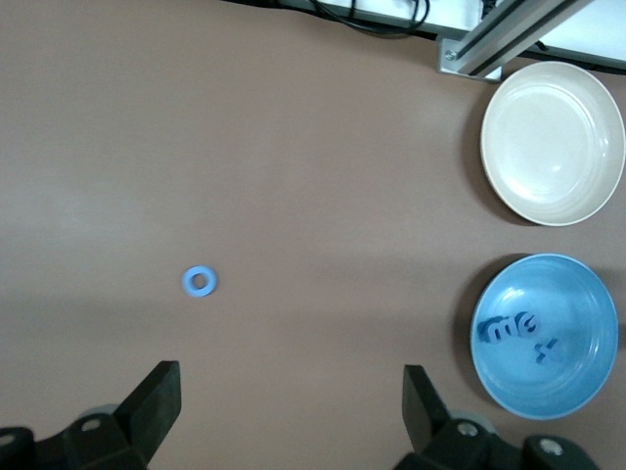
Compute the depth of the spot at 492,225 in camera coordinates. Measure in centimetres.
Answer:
46.5 cm
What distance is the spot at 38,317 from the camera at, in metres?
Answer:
0.383 m
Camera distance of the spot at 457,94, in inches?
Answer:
18.1 in
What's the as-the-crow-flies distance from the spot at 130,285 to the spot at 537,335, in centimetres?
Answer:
47.9 cm
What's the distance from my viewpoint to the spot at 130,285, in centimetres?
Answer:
39.7 cm
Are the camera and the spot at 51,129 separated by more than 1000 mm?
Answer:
no
